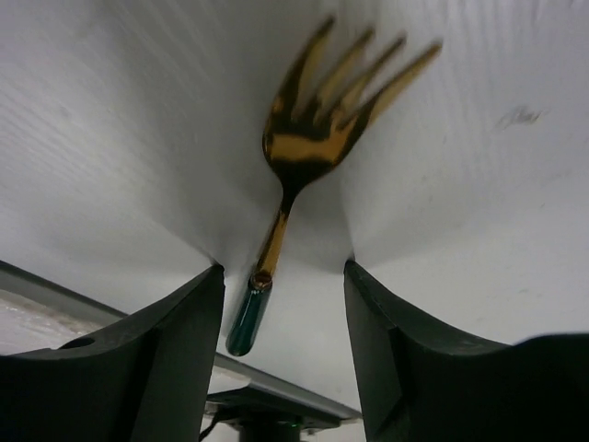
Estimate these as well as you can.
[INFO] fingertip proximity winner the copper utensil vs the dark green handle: dark green handle
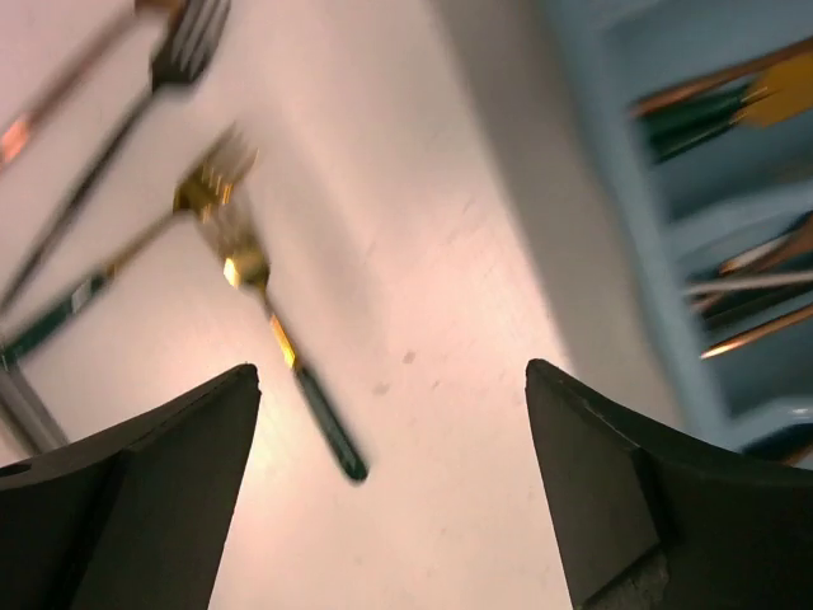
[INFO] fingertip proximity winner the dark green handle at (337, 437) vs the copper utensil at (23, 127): dark green handle
